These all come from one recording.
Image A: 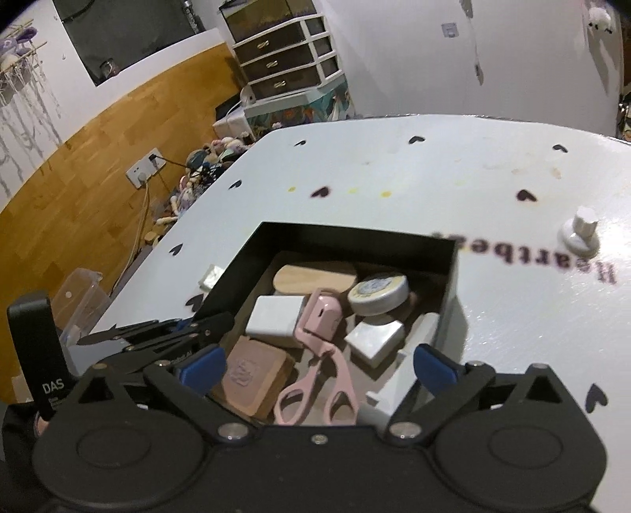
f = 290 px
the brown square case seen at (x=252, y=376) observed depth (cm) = 23.5
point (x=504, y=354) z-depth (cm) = 19.8
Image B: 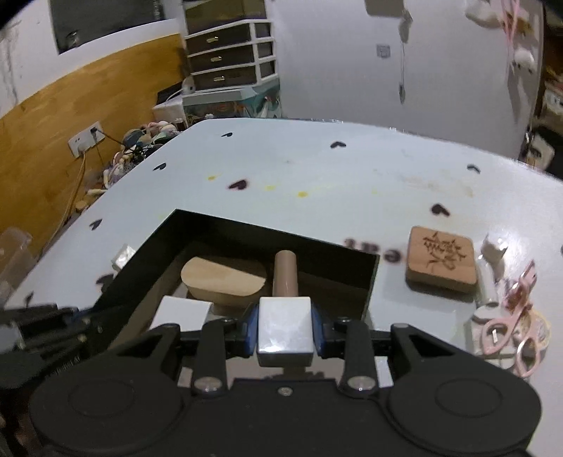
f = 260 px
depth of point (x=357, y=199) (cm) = 33.4
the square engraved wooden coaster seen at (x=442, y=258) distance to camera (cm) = 22.6
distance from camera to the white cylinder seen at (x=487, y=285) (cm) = 19.2
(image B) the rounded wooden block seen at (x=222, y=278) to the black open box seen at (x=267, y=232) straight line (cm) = 6.4
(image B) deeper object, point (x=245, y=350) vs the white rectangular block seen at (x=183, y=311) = white rectangular block seen at (x=183, y=311)
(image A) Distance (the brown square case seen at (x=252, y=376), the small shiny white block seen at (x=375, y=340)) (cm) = 10.8
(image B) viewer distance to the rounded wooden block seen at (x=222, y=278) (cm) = 23.2
